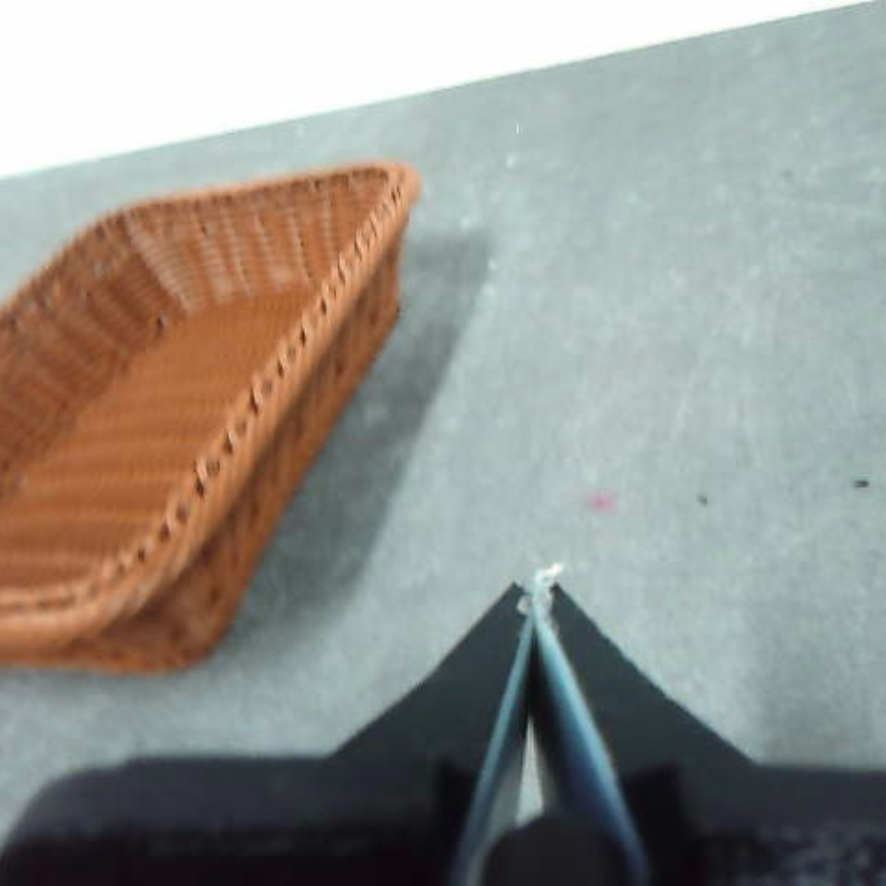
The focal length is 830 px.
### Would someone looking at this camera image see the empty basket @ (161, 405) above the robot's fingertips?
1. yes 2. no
1

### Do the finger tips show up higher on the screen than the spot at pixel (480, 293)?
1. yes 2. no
2

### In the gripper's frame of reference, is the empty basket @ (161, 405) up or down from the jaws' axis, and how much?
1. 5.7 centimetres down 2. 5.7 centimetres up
1

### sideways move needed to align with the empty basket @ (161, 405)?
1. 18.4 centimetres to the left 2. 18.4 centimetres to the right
1

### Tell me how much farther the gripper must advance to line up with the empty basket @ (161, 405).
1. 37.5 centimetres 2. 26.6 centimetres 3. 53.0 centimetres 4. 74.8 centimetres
2

